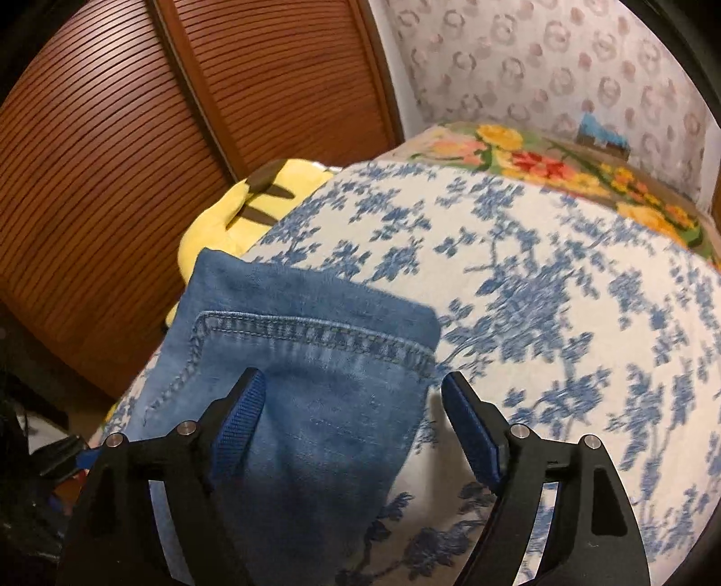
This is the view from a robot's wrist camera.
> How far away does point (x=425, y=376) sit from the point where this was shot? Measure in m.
0.120 m
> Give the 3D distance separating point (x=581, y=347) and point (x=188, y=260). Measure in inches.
20.2 in
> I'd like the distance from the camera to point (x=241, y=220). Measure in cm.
48.4 cm
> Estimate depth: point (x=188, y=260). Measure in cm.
41.1 cm
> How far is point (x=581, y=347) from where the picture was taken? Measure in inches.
4.6 in
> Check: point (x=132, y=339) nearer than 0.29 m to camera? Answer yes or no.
No
